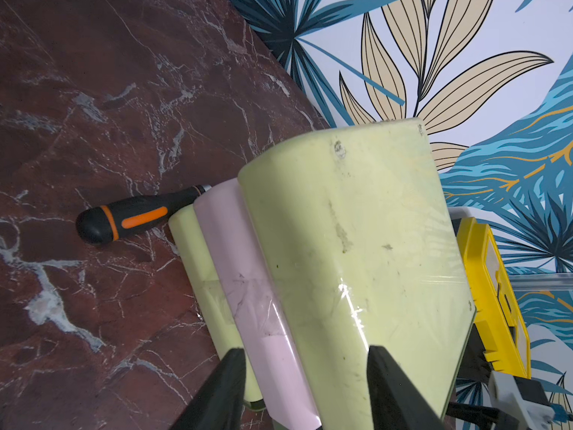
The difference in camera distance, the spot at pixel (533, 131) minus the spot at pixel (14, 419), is 0.199 meters.
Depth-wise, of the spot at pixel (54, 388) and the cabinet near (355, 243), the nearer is the cabinet near (355, 243).
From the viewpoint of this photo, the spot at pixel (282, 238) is 0.146 meters away.
